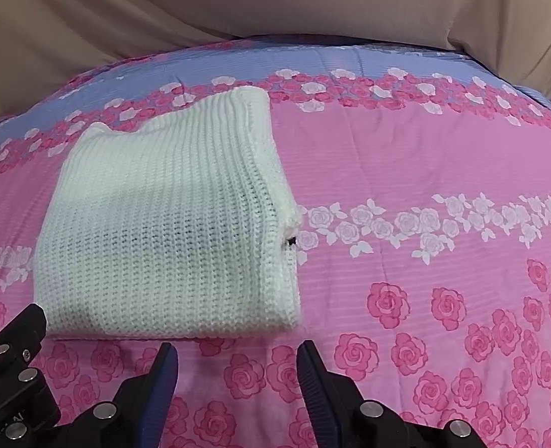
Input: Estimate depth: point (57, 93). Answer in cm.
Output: 61.2 centimeters.
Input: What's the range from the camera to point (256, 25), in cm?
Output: 57.9 centimeters.
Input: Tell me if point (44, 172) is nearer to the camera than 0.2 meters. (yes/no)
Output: No.
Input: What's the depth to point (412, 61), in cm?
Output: 52.2 centimeters.
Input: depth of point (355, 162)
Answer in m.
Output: 0.338 meters.
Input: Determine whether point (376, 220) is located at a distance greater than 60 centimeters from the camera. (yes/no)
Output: No.
